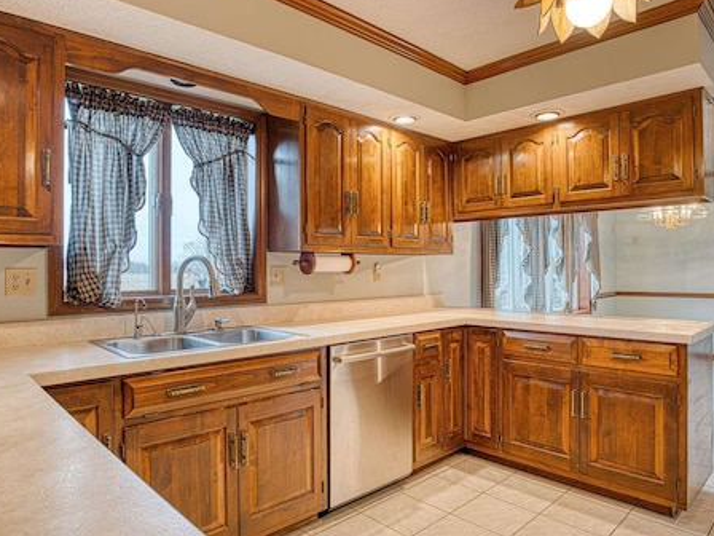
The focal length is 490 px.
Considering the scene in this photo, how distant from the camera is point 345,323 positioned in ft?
9.81

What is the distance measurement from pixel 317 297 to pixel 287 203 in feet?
2.25

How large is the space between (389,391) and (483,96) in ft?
6.24

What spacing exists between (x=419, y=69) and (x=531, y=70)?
645 millimetres

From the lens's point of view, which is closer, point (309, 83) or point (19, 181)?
point (19, 181)

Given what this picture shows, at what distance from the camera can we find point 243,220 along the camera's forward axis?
2.85 m

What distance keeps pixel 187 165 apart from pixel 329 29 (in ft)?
3.42

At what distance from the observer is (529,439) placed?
9.75 ft

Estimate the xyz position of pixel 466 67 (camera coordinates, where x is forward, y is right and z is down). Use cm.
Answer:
(308, 67, -125)

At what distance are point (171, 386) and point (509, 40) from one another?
2463 millimetres

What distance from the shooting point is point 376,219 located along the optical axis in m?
3.13

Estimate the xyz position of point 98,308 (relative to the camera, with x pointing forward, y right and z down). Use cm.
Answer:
(228, -123, 19)

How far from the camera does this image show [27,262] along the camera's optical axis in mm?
2074

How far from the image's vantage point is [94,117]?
227cm

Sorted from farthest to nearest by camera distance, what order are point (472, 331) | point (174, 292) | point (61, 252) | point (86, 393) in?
point (472, 331), point (174, 292), point (61, 252), point (86, 393)

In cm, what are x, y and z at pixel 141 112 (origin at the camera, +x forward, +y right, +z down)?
(242, -109, -78)

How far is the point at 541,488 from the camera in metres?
2.82

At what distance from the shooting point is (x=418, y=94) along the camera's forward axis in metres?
2.84

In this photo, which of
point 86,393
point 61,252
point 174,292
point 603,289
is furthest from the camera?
point 603,289

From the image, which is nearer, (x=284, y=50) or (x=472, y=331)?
(x=284, y=50)

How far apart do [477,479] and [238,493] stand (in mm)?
1517

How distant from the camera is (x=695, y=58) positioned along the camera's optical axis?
2332 mm

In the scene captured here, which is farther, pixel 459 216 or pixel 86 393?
pixel 459 216
